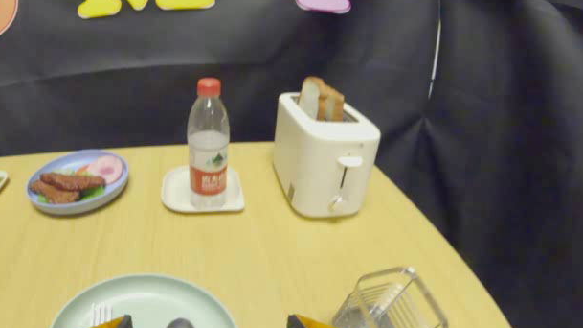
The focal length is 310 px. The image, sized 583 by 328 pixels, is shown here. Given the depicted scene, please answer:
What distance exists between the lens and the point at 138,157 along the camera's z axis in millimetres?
612

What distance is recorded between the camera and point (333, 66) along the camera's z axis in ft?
2.80

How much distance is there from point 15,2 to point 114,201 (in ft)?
2.25

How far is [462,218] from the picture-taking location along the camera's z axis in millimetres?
905

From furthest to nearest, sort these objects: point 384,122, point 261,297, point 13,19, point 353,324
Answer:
1. point 384,122
2. point 13,19
3. point 261,297
4. point 353,324

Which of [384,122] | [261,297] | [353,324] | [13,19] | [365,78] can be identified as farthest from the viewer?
[384,122]

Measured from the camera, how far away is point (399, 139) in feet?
3.45

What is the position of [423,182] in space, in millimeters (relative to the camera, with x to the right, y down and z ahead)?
(500, 68, 1075)

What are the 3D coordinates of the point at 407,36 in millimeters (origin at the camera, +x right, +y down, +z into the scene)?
(410, -474, 886)

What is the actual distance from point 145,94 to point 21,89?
35.4cm

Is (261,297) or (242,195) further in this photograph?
(242,195)

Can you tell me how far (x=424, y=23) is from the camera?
0.88 metres

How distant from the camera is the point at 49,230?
36.4 cm

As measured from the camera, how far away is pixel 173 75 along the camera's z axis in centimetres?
71.0

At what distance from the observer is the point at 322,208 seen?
1.615 ft

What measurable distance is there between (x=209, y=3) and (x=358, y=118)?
1.649ft

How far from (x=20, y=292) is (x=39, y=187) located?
0.824ft

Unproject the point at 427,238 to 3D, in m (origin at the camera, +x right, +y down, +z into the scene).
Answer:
(0.252, 0.142, 0.501)

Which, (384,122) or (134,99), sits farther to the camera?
(384,122)

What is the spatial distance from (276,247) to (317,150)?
0.17 meters

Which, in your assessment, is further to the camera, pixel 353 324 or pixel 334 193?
pixel 334 193

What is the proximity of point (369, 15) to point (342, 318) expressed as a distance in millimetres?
889

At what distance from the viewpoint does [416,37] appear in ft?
2.94
